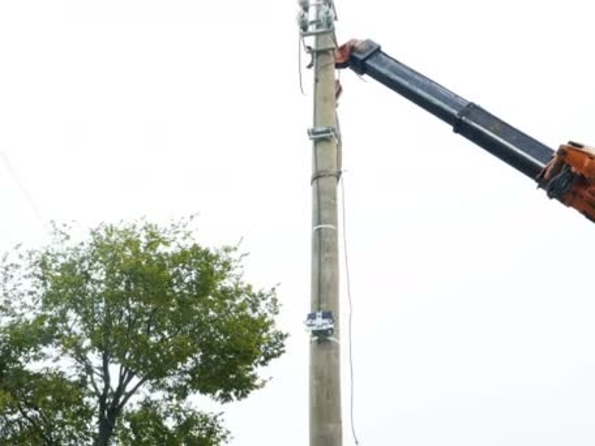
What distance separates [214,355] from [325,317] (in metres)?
14.8

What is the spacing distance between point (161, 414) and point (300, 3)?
14570mm

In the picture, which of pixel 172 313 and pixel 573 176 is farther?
pixel 172 313

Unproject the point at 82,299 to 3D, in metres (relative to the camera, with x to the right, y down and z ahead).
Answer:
(-5.56, 1.98, 20.81)

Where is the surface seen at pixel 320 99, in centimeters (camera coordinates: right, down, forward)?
(23, -125, 801)

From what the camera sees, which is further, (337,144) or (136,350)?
(136,350)

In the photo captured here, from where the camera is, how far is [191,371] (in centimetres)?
2082

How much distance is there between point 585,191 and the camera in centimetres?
933

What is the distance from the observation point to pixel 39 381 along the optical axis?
19.8 meters

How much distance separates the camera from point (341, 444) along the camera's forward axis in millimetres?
6272

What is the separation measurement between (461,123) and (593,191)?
1976mm

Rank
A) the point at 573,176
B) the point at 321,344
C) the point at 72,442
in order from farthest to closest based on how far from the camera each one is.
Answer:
the point at 72,442
the point at 573,176
the point at 321,344

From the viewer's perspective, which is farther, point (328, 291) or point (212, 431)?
point (212, 431)

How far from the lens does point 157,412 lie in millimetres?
20564

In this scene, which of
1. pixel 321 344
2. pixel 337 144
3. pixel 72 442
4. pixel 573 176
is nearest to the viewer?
pixel 321 344

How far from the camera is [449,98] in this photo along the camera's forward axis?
10.6m

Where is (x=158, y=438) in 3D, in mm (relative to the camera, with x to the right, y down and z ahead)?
(-3502, 5451, 20168)

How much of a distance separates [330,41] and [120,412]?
14.7 m

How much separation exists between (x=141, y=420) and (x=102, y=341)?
222 cm

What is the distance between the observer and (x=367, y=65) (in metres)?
11.0

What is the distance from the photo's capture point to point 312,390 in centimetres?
646

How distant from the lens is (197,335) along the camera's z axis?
21.0 m

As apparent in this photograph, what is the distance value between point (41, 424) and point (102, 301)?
333 cm
